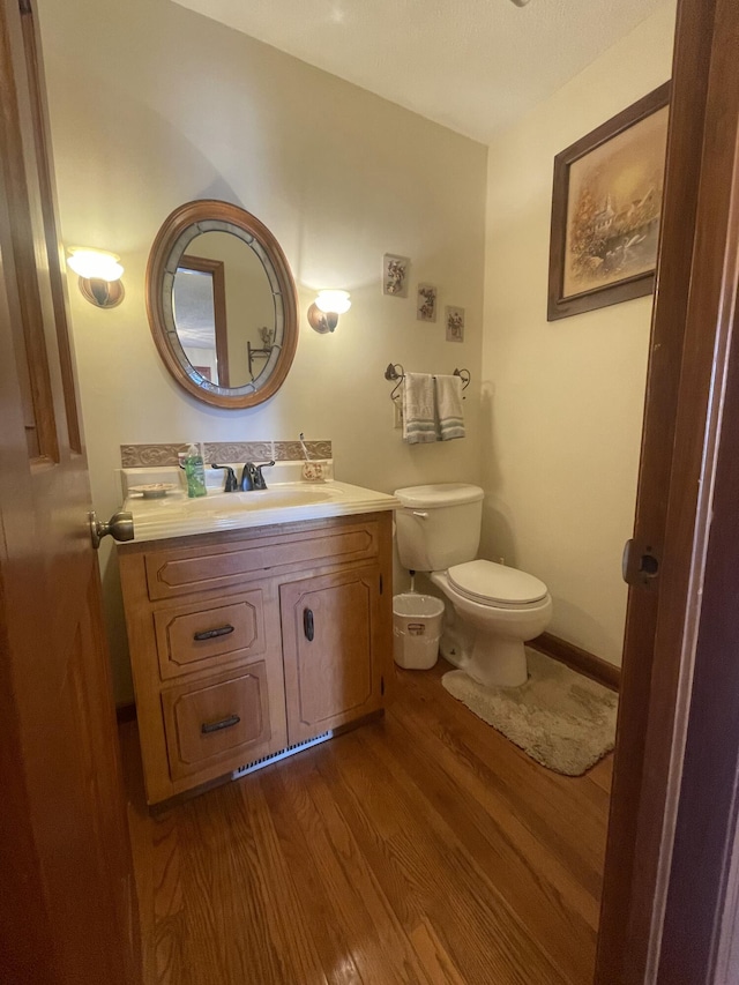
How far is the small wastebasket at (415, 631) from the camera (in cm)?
182.9
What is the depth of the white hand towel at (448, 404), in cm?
193.0
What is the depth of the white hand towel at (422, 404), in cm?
187.1
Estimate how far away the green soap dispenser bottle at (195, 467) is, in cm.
145.6
